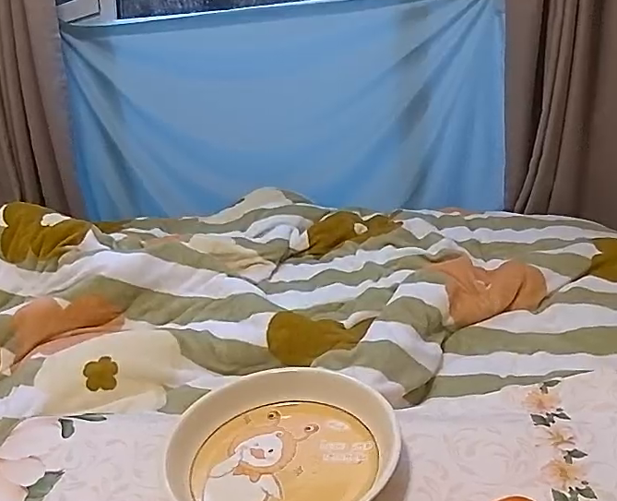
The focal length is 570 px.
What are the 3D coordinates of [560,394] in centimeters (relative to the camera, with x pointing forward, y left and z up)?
(49.1, -24.0, -13.2)

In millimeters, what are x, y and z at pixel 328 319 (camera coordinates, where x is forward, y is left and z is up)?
(1033, -37, -126)

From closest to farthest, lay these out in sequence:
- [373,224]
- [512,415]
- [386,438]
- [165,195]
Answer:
[386,438] → [512,415] → [373,224] → [165,195]

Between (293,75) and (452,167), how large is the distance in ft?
1.781

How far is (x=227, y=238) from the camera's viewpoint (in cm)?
129.4

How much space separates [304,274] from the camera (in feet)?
4.042

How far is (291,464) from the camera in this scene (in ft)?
1.483

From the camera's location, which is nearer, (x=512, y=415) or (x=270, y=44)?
(x=512, y=415)

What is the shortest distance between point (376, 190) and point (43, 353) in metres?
1.066

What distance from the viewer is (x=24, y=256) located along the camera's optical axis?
1216 mm

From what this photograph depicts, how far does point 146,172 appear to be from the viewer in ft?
5.808

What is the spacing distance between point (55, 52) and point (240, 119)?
1.992 feet

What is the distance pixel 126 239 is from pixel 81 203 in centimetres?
52.7

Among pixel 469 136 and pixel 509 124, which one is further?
pixel 469 136

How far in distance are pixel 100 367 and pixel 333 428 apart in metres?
0.581

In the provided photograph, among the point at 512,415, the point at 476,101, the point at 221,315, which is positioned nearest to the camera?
the point at 512,415

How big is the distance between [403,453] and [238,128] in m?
1.381

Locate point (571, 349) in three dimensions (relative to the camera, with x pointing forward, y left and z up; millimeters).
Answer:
(854, -431, -152)

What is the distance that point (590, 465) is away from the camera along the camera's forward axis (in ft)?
1.320

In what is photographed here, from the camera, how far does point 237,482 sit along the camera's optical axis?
17.32 inches

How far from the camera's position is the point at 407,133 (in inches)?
64.45

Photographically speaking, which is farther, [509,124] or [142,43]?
[142,43]

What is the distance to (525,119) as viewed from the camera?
56.36 inches
